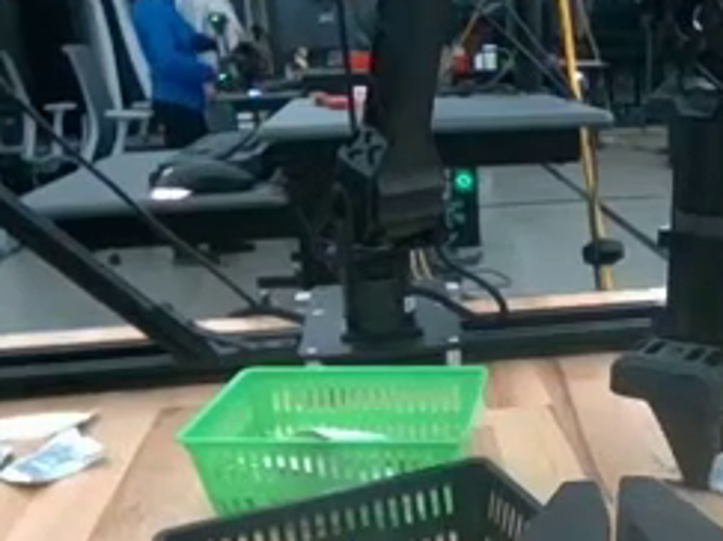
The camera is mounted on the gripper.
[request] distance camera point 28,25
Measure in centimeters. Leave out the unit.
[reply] 426.3
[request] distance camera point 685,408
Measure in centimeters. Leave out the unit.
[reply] 43.4
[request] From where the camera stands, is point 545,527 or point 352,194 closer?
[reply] point 545,527
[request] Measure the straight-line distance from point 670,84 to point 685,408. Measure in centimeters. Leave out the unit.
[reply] 16.2
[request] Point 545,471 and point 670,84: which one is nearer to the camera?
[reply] point 670,84
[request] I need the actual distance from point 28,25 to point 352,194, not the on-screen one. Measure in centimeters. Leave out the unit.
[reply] 388.9
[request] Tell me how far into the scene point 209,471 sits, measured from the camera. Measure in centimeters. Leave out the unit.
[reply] 51.6
